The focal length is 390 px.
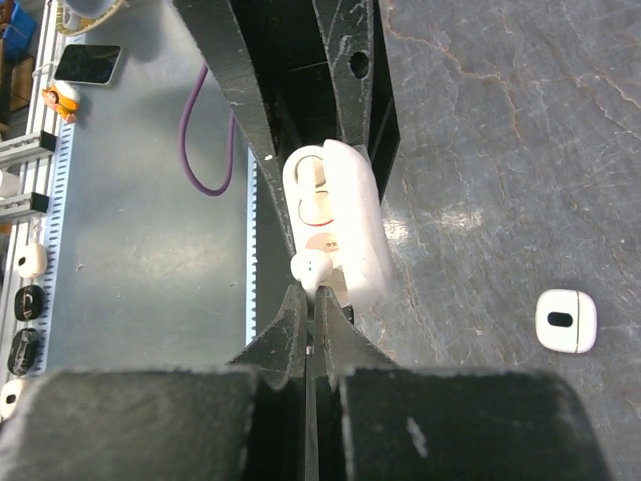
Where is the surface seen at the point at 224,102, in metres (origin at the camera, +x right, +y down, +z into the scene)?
(-0.130, -0.192, 0.540)

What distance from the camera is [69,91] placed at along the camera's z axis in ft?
2.104

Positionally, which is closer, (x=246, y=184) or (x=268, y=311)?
(x=268, y=311)

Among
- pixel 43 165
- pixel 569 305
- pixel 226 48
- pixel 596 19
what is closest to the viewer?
pixel 226 48

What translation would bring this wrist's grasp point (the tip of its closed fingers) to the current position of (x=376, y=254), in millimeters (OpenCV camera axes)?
(22, -16, -11)

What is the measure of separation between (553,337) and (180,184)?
0.471 m

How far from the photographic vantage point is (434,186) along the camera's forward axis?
1.363ft

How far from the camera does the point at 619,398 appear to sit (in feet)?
1.065

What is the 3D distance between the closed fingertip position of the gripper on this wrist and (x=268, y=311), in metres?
0.316

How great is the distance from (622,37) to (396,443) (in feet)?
1.638

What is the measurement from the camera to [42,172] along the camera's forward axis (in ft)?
2.158

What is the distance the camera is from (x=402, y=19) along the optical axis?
46.9cm

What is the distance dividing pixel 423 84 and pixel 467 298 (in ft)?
0.795

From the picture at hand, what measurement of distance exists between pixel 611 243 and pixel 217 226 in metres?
0.423

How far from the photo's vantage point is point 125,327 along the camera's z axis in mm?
527

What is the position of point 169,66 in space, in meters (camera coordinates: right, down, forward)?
(-0.228, -0.268, 0.596)

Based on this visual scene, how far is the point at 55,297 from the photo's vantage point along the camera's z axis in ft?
1.927

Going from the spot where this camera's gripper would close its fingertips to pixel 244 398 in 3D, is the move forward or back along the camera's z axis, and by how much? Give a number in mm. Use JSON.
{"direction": "back", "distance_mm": 116}

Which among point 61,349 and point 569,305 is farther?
point 61,349

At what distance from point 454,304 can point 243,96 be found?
30.5 cm

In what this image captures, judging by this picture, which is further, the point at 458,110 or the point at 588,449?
the point at 458,110

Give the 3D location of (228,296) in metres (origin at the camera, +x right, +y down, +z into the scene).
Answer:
(-0.109, 0.067, 0.478)

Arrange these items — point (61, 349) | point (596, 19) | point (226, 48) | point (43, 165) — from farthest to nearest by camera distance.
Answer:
1. point (43, 165)
2. point (61, 349)
3. point (596, 19)
4. point (226, 48)

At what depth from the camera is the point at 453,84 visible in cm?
43.0

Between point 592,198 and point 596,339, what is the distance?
5.00 inches

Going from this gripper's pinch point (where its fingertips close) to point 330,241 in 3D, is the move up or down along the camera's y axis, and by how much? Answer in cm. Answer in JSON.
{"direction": "up", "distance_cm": 2.1}

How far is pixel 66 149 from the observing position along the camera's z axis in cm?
64.7
